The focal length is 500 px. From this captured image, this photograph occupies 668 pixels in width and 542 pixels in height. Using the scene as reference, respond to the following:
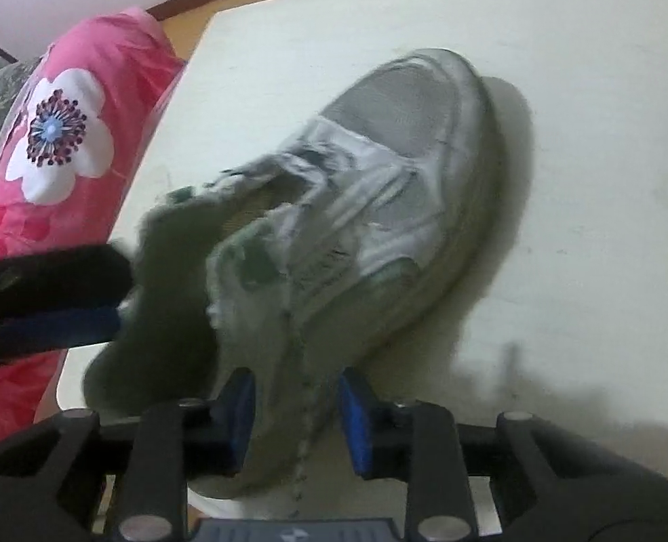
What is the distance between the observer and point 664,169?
0.227 meters

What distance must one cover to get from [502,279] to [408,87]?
10.8 cm

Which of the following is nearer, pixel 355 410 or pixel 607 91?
pixel 355 410

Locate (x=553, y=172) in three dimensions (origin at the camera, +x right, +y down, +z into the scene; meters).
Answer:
(0.121, -0.053, 0.256)

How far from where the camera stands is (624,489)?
6.0cm

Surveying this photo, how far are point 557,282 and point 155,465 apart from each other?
22.1 cm

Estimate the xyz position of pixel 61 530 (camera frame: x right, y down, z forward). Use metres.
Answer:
(-0.033, 0.033, 0.051)

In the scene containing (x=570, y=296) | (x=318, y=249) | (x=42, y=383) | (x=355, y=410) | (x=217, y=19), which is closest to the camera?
(x=355, y=410)

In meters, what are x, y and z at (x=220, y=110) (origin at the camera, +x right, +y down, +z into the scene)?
(-0.093, -0.134, 0.400)

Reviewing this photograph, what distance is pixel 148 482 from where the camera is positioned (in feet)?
0.213

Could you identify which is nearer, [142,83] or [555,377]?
[555,377]

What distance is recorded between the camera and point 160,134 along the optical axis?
42.7cm

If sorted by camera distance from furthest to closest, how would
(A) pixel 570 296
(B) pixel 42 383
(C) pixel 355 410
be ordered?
(B) pixel 42 383 > (A) pixel 570 296 > (C) pixel 355 410

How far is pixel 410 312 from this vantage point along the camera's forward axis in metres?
0.231

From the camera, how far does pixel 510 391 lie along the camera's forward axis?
0.234 metres

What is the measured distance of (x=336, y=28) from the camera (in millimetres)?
368

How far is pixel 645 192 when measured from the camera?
0.752 ft

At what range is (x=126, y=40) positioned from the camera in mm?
783

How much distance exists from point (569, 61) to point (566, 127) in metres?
0.049

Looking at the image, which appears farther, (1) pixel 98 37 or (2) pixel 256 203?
(1) pixel 98 37

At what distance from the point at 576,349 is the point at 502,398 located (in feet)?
0.144

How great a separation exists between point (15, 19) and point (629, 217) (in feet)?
8.380

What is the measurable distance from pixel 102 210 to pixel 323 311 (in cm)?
73.0
